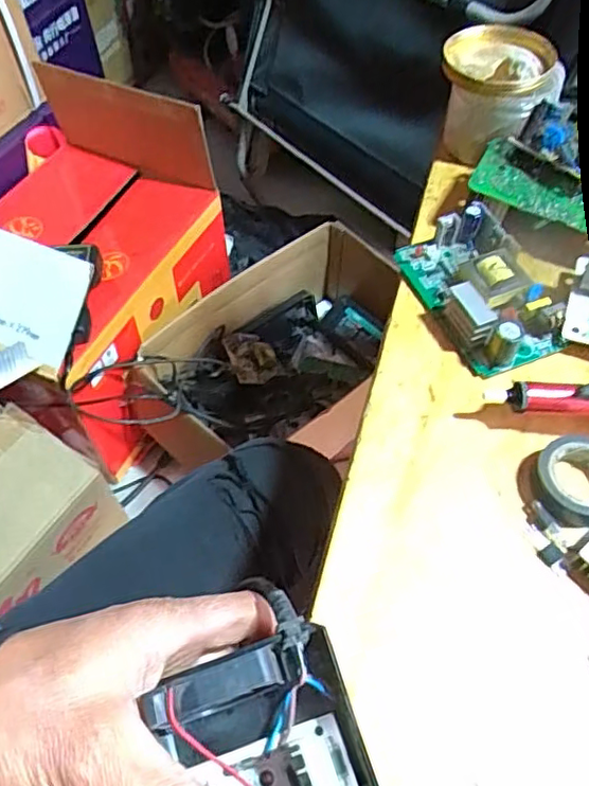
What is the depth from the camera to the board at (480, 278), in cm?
42.8
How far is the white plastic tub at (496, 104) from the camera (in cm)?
51.4
